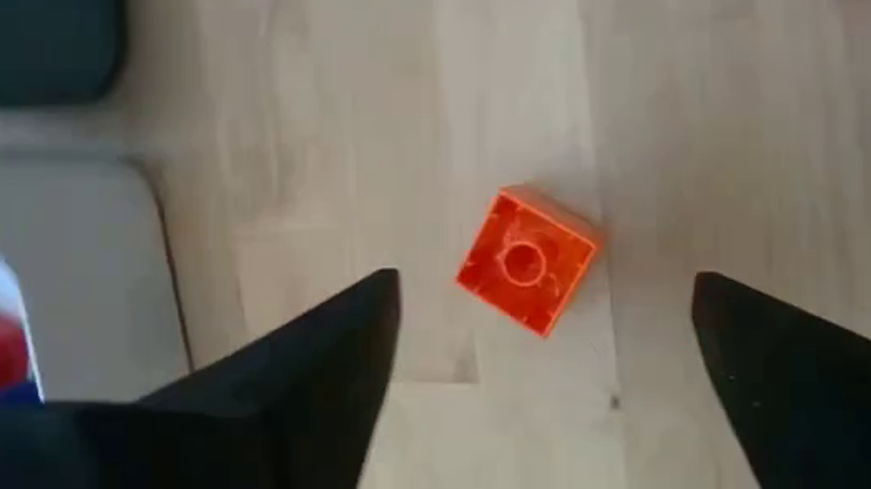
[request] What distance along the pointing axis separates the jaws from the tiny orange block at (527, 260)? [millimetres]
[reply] 41 millimetres
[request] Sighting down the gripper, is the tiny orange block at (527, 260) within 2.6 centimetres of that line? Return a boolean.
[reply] true
